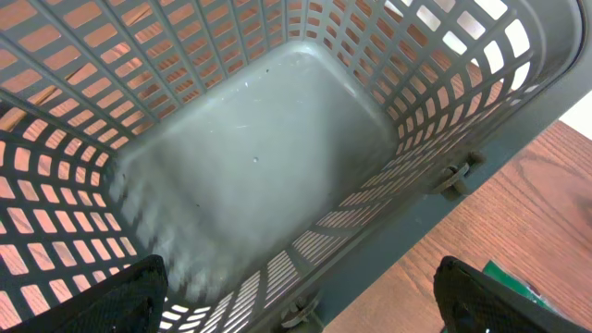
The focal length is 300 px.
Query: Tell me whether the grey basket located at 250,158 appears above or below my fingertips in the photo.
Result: above
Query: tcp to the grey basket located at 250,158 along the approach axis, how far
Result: 29.4 cm
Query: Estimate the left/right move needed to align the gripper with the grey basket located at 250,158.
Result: 6.3 cm left
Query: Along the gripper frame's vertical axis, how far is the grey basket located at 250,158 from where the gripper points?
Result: 9.4 cm down
